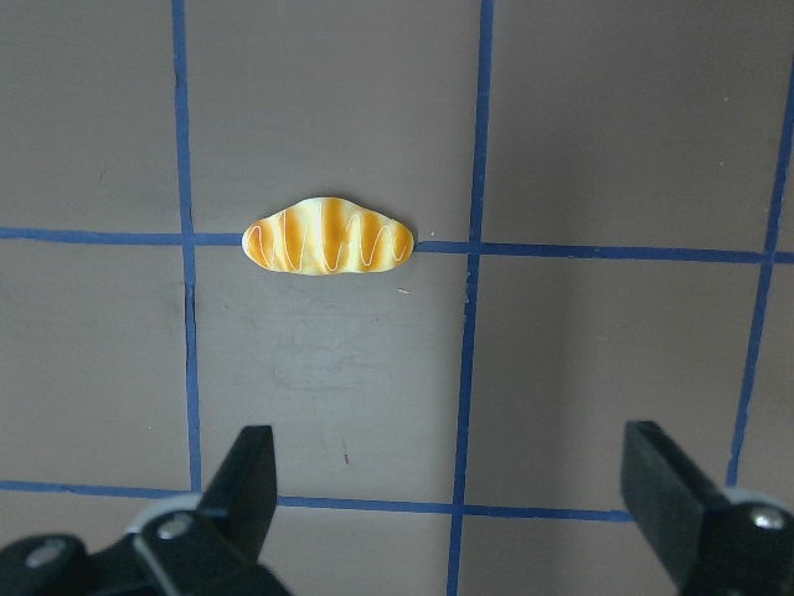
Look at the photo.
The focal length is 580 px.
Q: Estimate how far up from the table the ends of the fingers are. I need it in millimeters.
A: 333
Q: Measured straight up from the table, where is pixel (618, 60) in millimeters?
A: 0
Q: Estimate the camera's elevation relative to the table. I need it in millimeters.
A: 482
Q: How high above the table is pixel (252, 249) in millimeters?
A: 19
